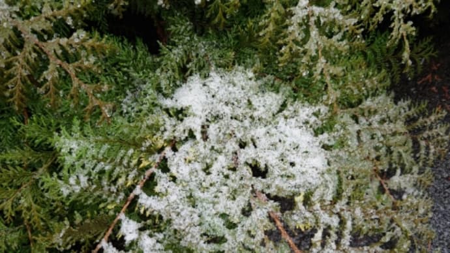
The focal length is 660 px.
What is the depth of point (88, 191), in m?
1.011
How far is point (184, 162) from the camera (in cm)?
104.0
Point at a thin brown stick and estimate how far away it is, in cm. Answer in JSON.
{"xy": [383, 184], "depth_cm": 106.6}
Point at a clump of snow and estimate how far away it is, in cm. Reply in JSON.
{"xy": [235, 162], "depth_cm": 104.4}
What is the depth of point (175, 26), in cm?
115.7
